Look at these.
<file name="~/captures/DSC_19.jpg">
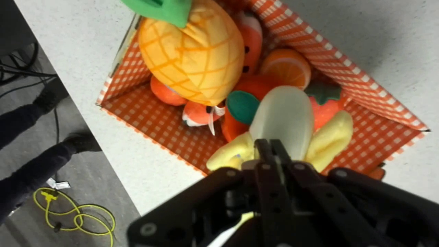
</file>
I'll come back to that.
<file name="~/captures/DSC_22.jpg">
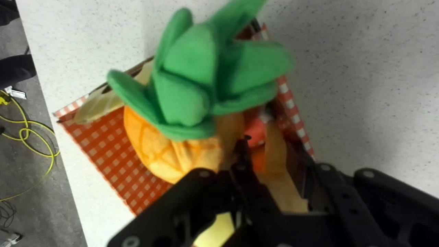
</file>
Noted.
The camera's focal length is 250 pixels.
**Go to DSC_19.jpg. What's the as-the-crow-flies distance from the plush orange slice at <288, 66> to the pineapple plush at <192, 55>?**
That's roughly 0.109m.

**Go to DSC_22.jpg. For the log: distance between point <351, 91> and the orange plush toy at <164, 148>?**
0.182m

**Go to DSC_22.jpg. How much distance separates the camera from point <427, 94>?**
0.220m or so.

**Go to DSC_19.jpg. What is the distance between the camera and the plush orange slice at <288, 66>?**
The depth is 0.246m.

